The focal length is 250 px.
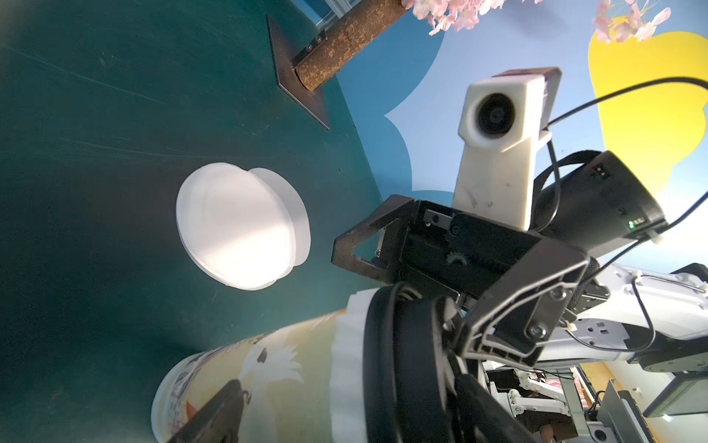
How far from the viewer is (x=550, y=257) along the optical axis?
0.11m

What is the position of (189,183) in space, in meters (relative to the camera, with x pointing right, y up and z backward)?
(-0.135, 0.042, -0.208)

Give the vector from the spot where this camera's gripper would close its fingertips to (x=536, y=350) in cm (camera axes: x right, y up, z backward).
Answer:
(9.0, -0.1, -2.4)

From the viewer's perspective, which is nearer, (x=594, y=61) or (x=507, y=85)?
(x=507, y=85)

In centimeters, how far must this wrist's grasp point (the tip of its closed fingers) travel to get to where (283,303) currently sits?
18.4

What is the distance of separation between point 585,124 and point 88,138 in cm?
79.3

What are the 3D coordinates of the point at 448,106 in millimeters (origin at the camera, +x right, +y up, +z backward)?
(243, 298, -603)

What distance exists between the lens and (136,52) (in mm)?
203

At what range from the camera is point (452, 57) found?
571 millimetres

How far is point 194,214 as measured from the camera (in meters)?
0.20

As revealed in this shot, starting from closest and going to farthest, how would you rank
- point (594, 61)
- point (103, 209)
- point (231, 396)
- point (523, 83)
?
point (231, 396)
point (523, 83)
point (103, 209)
point (594, 61)

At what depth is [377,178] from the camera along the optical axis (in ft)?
2.32

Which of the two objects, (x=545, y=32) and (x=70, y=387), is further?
(x=545, y=32)

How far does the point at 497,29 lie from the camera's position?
53.1 cm

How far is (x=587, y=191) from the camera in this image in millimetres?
175

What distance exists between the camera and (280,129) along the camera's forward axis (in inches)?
13.42

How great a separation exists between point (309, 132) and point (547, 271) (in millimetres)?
381

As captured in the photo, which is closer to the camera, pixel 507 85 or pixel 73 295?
pixel 507 85

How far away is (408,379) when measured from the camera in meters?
0.07

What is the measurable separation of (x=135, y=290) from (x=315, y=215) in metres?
0.23

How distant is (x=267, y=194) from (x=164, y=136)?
105mm

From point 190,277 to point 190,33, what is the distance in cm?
23.7

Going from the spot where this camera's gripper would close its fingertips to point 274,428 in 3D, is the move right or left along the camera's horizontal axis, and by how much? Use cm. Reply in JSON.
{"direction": "left", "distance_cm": 2.4}

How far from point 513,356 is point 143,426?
214 millimetres

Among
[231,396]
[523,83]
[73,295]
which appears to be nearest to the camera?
[231,396]

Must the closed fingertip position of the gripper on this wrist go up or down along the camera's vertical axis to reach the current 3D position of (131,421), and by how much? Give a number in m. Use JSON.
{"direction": "down", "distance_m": 0.050}

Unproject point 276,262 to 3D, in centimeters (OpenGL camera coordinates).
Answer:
(-7.9, -2.6, -26.7)
